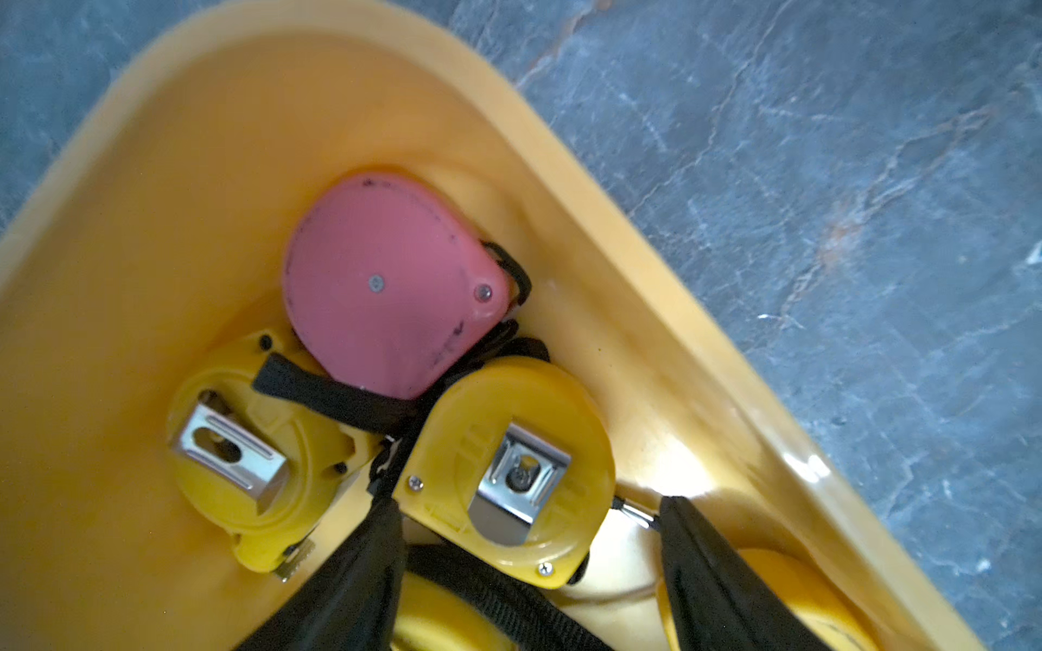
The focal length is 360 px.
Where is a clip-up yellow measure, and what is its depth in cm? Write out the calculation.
Position in the image: (508, 476)
Edges: (428, 418), (608, 509)
Apparent span = sqrt((608 - 428)^2 + (509 - 418)^2) = 202 px
Physical span: about 5.3 cm
Depth = focal length * physical span / apparent span = 360 * 5.3 / 202 = 9.4 cm
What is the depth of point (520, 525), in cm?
9.8
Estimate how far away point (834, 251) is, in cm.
11.2
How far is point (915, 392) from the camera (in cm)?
11.4
